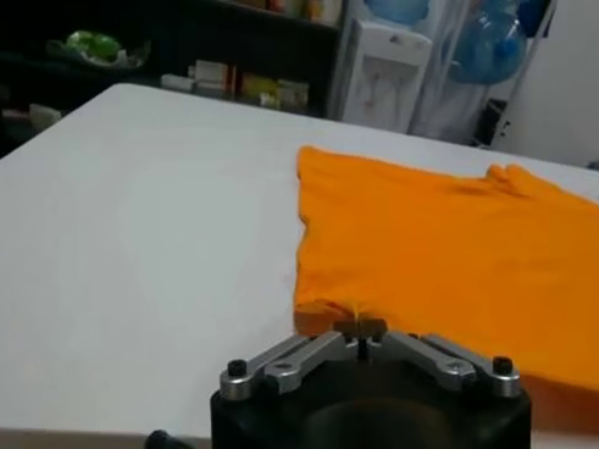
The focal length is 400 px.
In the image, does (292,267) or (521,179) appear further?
(521,179)

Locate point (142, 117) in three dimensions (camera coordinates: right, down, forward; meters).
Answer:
(-0.229, -0.157, 0.612)

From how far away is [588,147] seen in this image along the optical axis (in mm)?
2101

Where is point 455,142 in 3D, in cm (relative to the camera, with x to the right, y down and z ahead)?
(85.4, -45.0, 212.0)

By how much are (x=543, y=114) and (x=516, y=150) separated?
0.228 m

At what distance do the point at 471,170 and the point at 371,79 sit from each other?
1.086 m

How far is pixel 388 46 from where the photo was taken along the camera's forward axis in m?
1.534

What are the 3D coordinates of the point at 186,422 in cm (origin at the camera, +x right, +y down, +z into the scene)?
(-6.6, 11.6, 24.1)

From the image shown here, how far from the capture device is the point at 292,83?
6.195ft

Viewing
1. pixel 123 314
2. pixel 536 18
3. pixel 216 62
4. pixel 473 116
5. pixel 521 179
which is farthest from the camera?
pixel 473 116

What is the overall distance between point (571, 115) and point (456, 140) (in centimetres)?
62.7

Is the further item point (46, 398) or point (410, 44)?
point (410, 44)

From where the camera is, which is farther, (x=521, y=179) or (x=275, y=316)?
(x=521, y=179)

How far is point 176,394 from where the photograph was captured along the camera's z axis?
0.255 metres

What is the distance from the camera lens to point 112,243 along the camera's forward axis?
1.204ft

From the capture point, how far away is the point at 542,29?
150.3 centimetres

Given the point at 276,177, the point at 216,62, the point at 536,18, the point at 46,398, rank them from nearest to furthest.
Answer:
the point at 46,398
the point at 276,177
the point at 536,18
the point at 216,62

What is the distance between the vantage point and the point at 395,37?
4.981ft

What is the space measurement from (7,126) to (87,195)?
1.882m

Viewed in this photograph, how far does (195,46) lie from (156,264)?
1804 mm

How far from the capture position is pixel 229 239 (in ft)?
1.297

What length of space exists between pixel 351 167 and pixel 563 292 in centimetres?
31.1

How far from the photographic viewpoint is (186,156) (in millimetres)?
529
